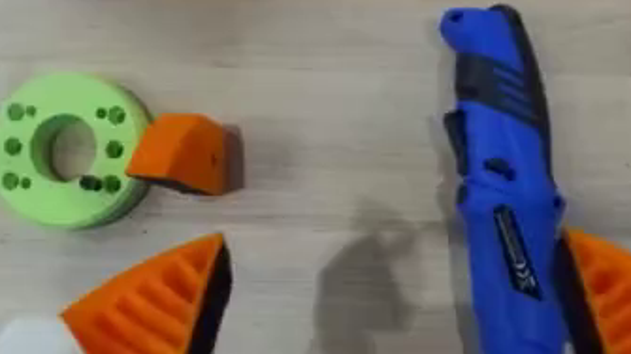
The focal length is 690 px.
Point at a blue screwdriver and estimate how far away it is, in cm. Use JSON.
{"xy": [496, 125], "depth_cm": 35.3}
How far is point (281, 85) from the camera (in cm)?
39.8
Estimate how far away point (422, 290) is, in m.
0.39
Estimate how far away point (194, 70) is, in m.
0.40
